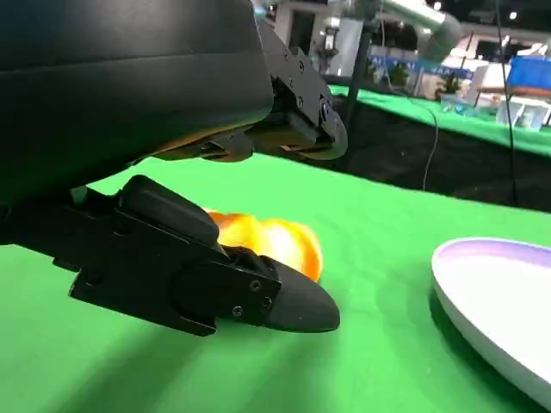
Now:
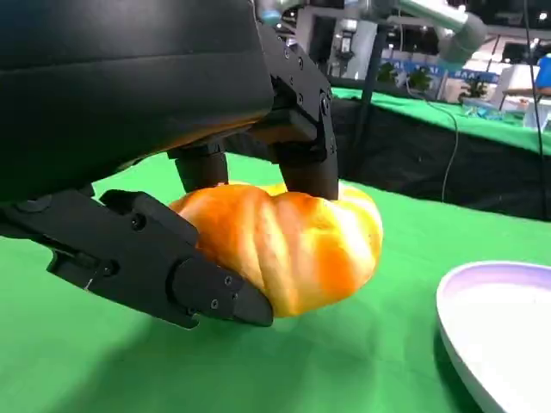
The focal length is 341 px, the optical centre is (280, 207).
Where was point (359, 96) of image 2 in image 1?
[345, 93]
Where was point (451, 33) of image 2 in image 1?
[429, 32]
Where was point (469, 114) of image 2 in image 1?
[447, 110]
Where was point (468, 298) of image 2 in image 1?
[455, 267]
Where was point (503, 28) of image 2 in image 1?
[476, 26]
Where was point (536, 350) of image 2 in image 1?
[508, 305]
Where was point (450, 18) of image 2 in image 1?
[429, 18]
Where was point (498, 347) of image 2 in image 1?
[480, 302]
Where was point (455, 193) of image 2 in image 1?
[435, 184]
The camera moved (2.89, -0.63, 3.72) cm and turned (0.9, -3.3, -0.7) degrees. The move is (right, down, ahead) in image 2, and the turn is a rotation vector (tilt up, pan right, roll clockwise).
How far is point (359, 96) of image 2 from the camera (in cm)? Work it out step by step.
Match in image 1: (345, 93)
Lens distortion: small
With the camera's turn undone = (345, 93) rotated by (-0.9, 3.3, 0.7) degrees = (367, 98)
Shift in x = 367 - 359 = 8 px, too small to triangulate
Depth ≈ 85.5 cm
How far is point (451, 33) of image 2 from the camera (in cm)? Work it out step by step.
Match in image 1: (429, 32)
Lens distortion: small
With the camera's turn undone = (429, 32) rotated by (-0.9, 3.3, 0.7) degrees = (454, 36)
Shift in x = 454 - 451 = 3 px, too small to triangulate
Depth ≈ 134.9 cm
